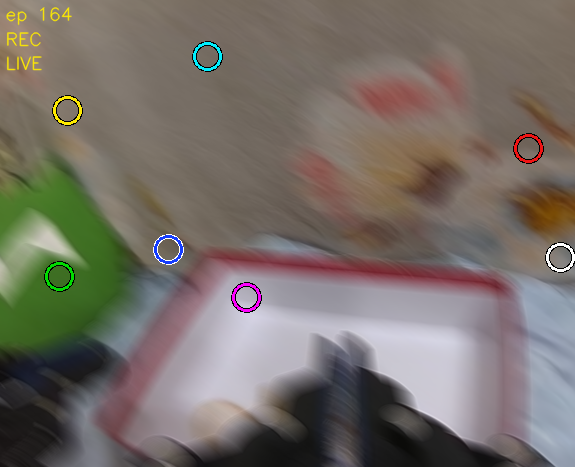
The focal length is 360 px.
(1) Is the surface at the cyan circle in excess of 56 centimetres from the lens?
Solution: no
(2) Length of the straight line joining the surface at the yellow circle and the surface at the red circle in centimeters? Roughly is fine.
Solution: 54 centimetres
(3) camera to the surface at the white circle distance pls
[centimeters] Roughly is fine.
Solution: 31 centimetres
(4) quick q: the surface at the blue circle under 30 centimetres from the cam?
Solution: no
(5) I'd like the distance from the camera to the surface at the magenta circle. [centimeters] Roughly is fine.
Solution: 45 centimetres
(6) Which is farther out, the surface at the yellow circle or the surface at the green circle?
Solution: the surface at the green circle
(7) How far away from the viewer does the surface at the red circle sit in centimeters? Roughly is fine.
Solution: 25 centimetres
